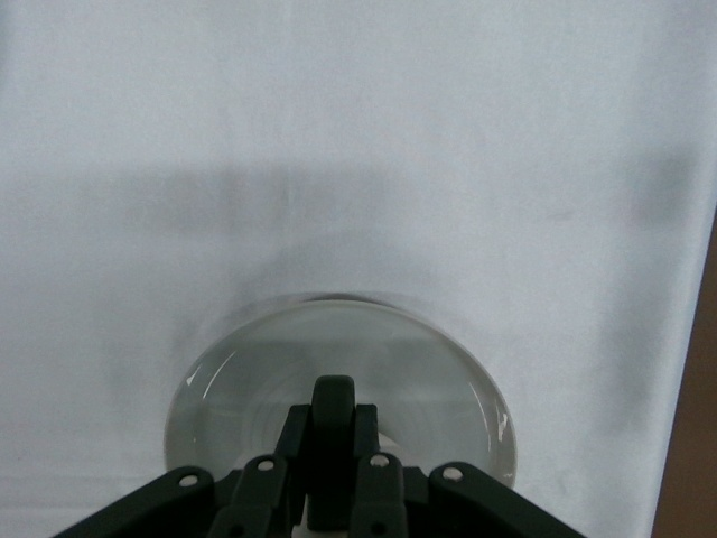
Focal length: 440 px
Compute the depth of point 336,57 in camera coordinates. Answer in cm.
19.7
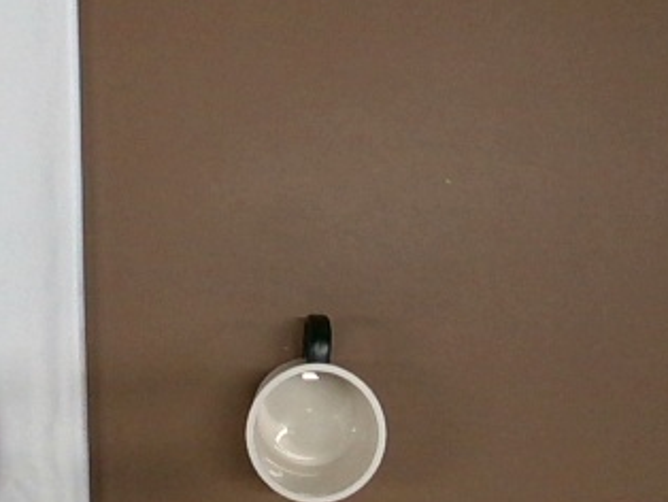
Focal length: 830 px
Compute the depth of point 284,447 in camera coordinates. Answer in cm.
63.5
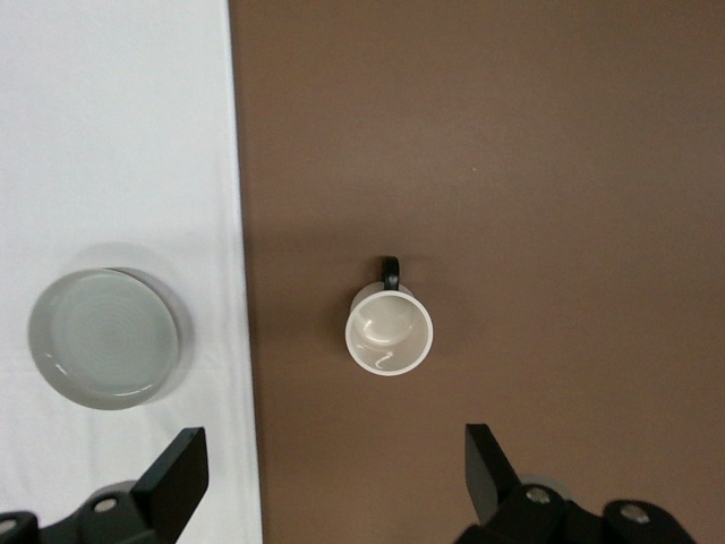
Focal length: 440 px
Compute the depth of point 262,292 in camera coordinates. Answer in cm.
55.3
